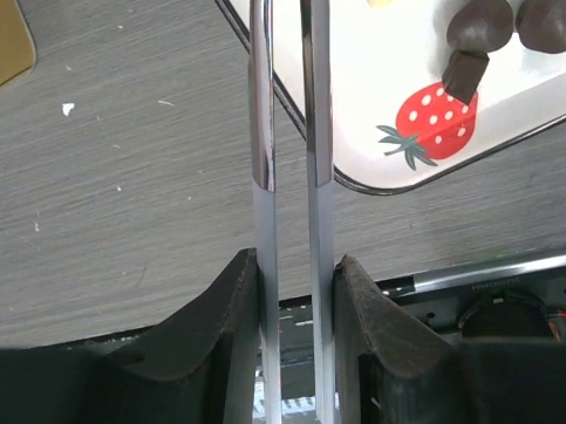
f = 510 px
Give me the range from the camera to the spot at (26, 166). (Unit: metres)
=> 0.356 metres
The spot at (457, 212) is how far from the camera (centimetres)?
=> 34.3 centimetres
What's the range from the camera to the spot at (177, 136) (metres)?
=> 0.332 metres
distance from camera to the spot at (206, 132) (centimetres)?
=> 32.8 centimetres
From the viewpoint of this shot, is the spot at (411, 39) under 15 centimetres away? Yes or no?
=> no
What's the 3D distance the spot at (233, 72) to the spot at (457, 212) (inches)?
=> 6.9 inches
